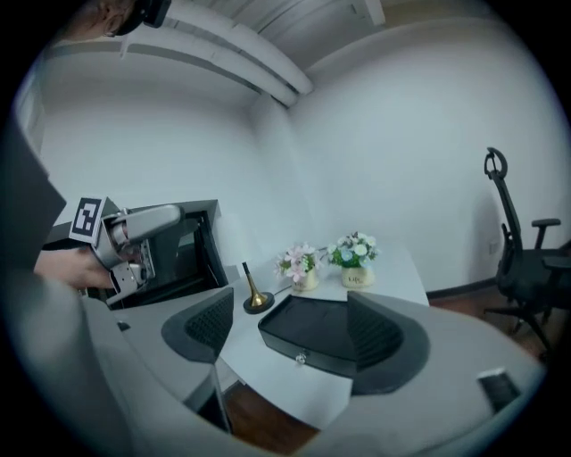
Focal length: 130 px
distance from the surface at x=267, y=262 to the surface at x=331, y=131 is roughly 132 centimeters
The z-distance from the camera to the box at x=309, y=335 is 21 centimeters.
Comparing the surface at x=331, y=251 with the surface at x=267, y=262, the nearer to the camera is the surface at x=331, y=251.
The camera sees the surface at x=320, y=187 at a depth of 125 centimeters.
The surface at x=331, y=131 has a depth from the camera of 106 centimeters.
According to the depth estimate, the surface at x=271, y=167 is 130 centimeters from the camera.
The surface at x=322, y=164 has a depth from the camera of 119 centimeters.
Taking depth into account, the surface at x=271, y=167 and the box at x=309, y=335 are 137 centimeters apart.
